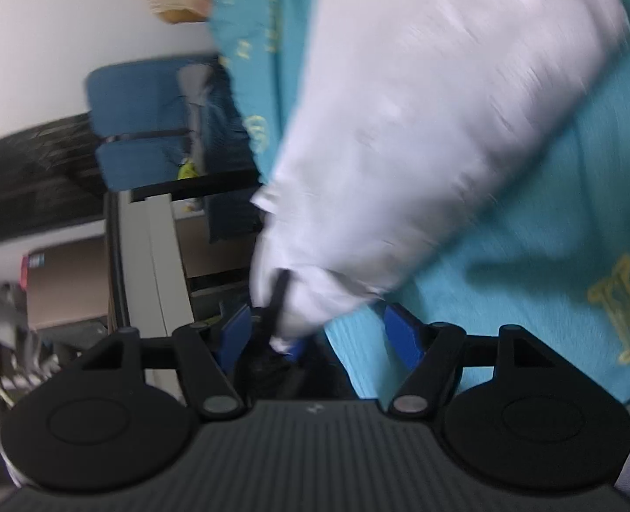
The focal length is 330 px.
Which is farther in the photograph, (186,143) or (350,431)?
(186,143)

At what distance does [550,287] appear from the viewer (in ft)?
0.401

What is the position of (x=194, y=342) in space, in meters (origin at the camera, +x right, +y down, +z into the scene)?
(-0.034, 0.025, 0.086)

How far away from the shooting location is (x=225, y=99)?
37.67 inches

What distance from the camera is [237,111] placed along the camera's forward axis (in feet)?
3.260

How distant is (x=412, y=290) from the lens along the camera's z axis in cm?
22.2

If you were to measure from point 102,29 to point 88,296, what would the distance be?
1486mm

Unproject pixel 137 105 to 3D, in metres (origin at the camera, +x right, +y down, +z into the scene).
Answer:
(-0.768, -0.633, 1.136)

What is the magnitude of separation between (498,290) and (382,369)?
0.527 ft

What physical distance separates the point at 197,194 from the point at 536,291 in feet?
2.989

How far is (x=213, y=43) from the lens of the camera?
3.509 feet

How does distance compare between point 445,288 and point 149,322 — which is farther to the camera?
point 149,322

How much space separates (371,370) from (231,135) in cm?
98.6

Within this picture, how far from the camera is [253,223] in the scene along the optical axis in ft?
4.699

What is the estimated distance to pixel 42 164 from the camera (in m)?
1.247

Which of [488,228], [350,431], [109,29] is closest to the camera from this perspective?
[350,431]

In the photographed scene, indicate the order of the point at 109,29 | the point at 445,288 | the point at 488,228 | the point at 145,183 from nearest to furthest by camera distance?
the point at 488,228
the point at 445,288
the point at 109,29
the point at 145,183

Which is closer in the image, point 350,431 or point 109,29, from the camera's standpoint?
point 350,431

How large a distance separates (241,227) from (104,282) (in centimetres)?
105.2

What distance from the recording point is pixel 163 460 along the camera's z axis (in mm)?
41

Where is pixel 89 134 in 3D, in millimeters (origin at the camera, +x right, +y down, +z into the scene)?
(-1125, -581, 1252)

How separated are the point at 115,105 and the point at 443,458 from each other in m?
1.527

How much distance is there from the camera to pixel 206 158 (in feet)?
3.521
